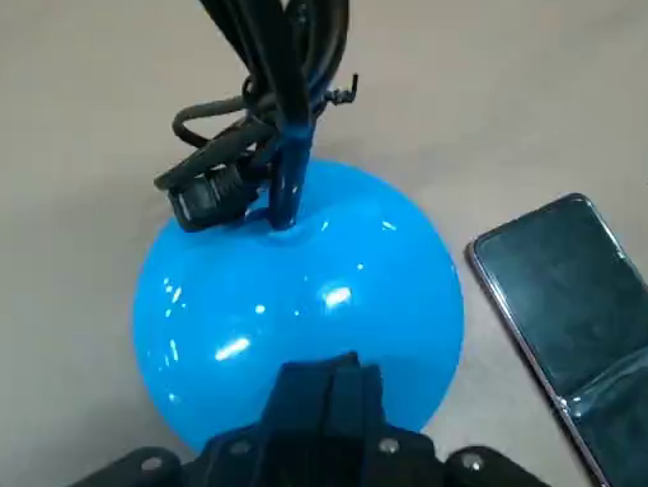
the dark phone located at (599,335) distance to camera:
22 cm.
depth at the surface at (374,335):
21 cm.
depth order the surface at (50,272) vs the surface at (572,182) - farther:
The surface at (572,182).
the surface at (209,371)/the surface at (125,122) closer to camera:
The surface at (209,371).
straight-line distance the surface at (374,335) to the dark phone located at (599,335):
11 cm.
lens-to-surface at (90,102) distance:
24 cm.
